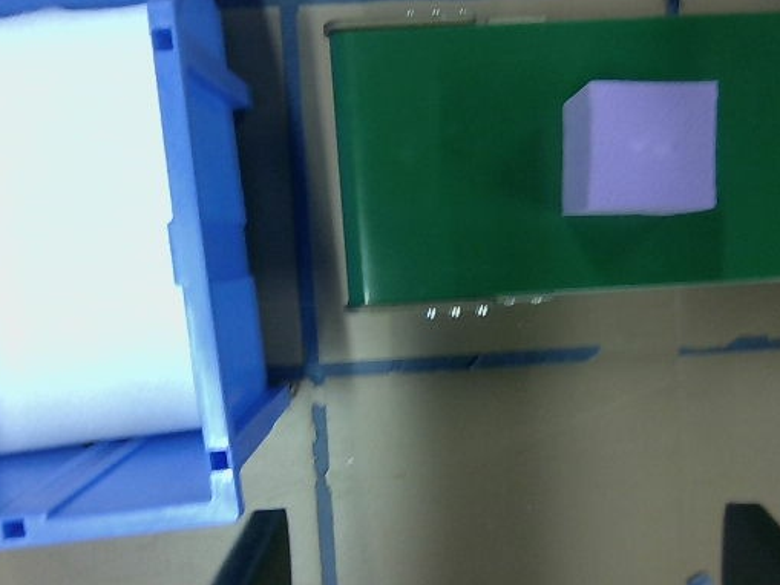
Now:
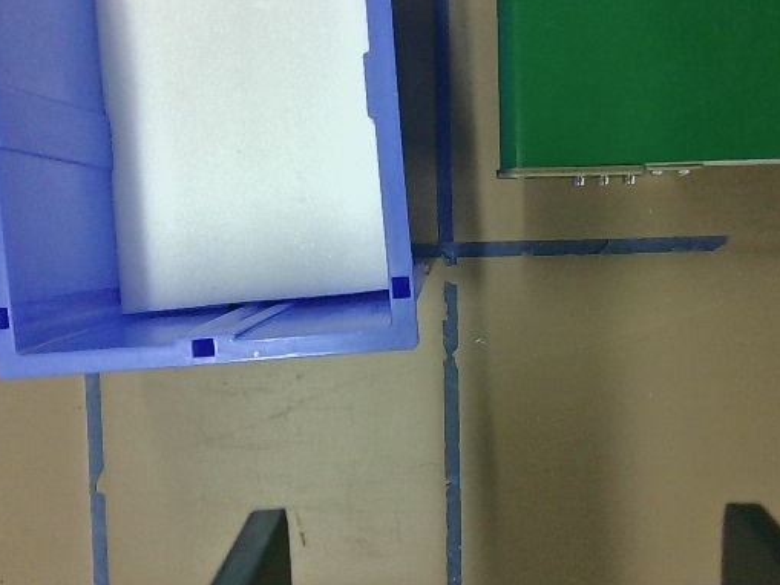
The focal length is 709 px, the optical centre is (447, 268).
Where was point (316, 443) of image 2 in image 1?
[187, 573]
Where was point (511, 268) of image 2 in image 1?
[380, 387]
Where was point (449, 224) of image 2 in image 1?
[314, 345]
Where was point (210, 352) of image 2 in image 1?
[21, 534]
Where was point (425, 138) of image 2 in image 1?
[286, 256]
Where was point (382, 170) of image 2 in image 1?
[194, 341]
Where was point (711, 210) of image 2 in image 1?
[582, 319]
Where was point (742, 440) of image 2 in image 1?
[623, 550]
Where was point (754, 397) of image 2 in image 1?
[634, 506]
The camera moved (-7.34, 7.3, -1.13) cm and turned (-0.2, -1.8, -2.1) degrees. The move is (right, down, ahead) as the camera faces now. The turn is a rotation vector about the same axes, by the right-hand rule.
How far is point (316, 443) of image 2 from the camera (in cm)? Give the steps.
In image 1: (187, 573)
Lens distortion: small
With the camera's turn undone = (187, 573) rotated by (0.2, 1.8, 2.1) degrees = (202, 557)
Disparity in x = 202 - 316 = -114 px
Pixels from centre = 202 - 447 = -245 px
Depth = (focal length * move right - pixels from centre * move ahead) / disparity = (709 * (-7.34) - (-245) * (-1.13)) / (-114) = (-5204.06 - 276.85) / (-114) = -5480.91 / (-114) = 48.1 cm
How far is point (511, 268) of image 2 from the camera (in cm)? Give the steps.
In image 1: (380, 387)
Lens distortion: small
With the camera's turn undone = (380, 387) rotated by (0.2, 1.8, 2.1) degrees = (398, 382)
Disparity in y = 382 - 268 = 114 px
Pixels from centre = 382 - 268 = 114 px
Depth = (focal length * move down - pixels from centre * move ahead) / disparity = (709 * 7.3 - 114 * (-1.13)) / 114 = (5175.7 - (-128.82)) / 114 = 5304.52 / 114 = 46.5 cm
